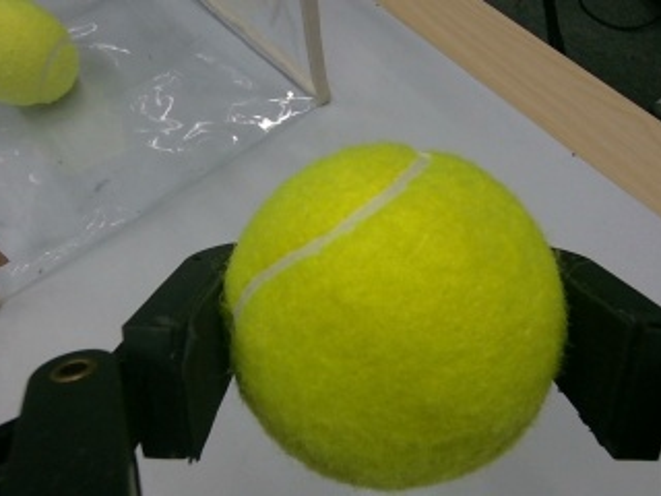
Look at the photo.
nearer to lens (the yellow tennis ball at <395, 311> / the spot at pixel <647, 91>) = yellow tennis ball at <395, 311>
sensor-to-spot at pixel <397, 218> distance (centimeters) = 6.9
camera-to-spot at pixel <651, 441> distance (centimeters) = 7.0
straight-line distance the yellow tennis ball at <395, 311> to the spot at pixel <65, 81> (centimeters) = 33.1
depth at the spot at pixel <209, 253> (centimeters) = 9.6
camera range to the spot at pixel <474, 106> (centimeters) = 31.6
distance camera to the spot at pixel <29, 195> (centimeters) = 29.1
